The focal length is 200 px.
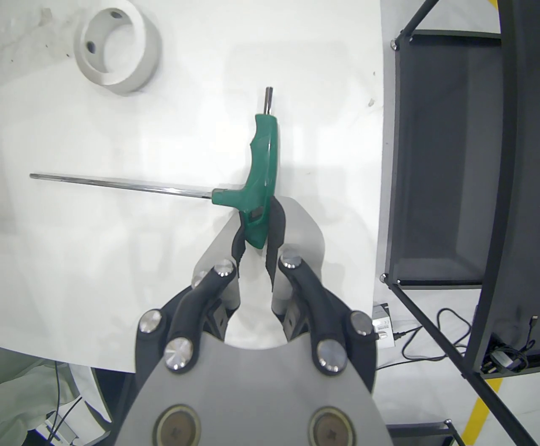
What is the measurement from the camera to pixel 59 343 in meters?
0.183

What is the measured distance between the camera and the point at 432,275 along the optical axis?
25.84 inches

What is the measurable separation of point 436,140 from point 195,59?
74.5 centimetres

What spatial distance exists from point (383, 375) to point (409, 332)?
0.231 metres

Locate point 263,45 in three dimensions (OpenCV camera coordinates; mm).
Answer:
(1, -98, 113)

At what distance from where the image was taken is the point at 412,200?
2.037 feet

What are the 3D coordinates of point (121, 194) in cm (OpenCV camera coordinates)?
(-10.2, -1.5, 14.3)

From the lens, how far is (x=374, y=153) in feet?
0.379

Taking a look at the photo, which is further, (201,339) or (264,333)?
(264,333)

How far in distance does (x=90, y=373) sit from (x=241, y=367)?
28.75 inches

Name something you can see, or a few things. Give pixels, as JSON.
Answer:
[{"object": "white ring", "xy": [126, 82]}, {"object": "green hex key", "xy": [263, 160]}]

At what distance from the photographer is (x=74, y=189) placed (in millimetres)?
146

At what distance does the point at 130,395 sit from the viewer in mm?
480

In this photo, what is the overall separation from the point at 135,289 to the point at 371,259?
179 mm

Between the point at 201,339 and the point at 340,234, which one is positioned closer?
the point at 201,339

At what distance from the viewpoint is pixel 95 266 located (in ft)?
0.518

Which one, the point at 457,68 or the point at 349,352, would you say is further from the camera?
the point at 457,68

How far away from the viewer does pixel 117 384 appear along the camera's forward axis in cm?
50.8
